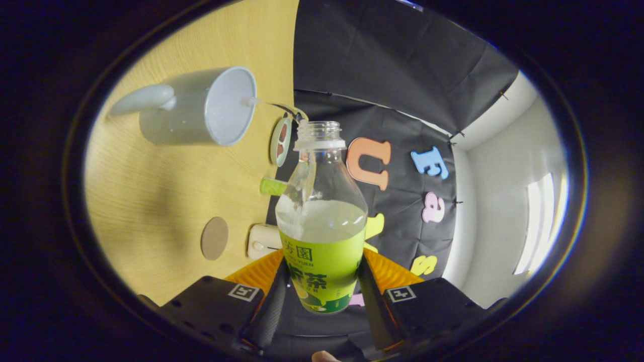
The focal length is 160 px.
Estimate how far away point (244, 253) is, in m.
0.549
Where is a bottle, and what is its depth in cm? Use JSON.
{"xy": [322, 221], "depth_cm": 9.1}
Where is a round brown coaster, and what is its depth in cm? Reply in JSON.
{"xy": [214, 238], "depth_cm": 28.9}
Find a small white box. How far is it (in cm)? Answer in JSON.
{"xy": [262, 242], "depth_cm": 46.3}
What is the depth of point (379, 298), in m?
0.064
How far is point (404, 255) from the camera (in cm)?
92.9
